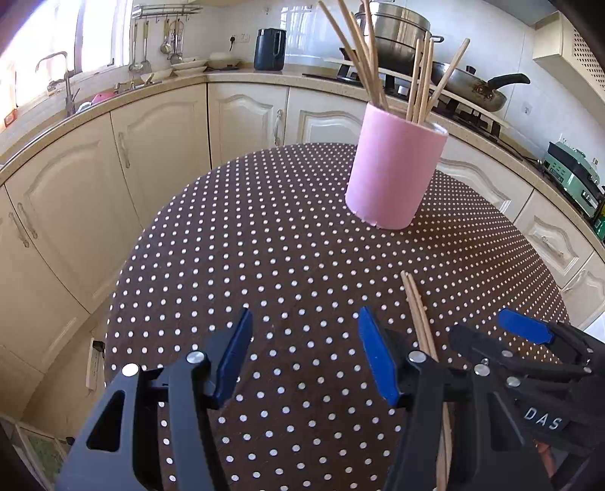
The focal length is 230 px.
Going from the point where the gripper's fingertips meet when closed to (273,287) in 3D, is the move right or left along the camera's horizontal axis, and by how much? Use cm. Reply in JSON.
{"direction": "left", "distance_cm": 2.2}

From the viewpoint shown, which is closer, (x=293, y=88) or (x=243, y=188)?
(x=243, y=188)

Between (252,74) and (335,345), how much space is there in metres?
0.860

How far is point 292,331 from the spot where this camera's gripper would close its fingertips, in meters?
0.021

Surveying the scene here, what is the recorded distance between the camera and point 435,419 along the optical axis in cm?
4.5

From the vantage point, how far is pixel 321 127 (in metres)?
0.664

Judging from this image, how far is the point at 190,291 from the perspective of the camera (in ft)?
0.498

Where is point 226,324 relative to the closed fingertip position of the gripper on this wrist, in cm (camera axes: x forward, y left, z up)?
(0.9, 5.0, -1.1)

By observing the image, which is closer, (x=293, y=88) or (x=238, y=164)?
(x=238, y=164)

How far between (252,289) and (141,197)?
869mm

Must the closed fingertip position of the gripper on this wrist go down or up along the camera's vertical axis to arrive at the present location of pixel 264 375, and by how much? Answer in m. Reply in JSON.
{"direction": "down", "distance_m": 0.037}

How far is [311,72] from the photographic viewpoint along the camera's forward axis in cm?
97.7

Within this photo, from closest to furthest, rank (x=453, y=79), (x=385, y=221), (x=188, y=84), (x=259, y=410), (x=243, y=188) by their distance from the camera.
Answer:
(x=259, y=410) < (x=385, y=221) < (x=243, y=188) < (x=453, y=79) < (x=188, y=84)

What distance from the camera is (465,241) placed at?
0.236 m

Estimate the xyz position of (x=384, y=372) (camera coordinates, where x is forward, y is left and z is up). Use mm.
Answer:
(77, -31, -46)

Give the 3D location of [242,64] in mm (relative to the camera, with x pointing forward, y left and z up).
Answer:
(1096, 402, 1224)

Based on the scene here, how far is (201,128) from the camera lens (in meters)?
0.838

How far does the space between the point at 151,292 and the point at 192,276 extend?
36 mm

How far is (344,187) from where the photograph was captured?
0.274 metres

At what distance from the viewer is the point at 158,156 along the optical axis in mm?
720

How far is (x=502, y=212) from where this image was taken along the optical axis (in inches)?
19.91

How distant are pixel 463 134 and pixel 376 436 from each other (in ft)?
2.182

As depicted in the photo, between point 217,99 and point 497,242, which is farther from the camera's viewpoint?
point 217,99

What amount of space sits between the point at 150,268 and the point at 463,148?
2.326 feet

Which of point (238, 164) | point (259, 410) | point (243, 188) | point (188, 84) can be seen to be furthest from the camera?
point (188, 84)

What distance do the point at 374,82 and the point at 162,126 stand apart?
0.843 metres

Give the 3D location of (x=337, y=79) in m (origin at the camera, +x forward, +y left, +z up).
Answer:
(0.621, -0.111, 0.591)
